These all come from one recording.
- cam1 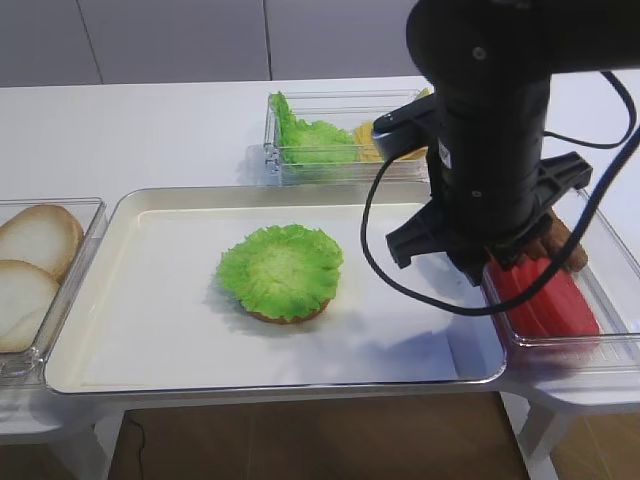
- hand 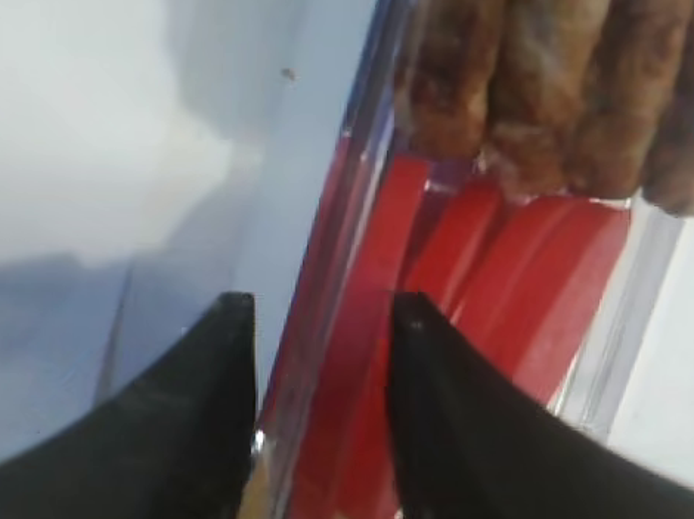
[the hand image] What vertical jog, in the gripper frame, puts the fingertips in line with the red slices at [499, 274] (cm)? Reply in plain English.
Move 0.1 centimetres up.
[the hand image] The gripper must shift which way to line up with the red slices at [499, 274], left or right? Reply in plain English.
It's right for the red slices at [499, 274].
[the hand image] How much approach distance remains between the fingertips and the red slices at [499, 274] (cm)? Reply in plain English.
Around 2.4 centimetres forward.
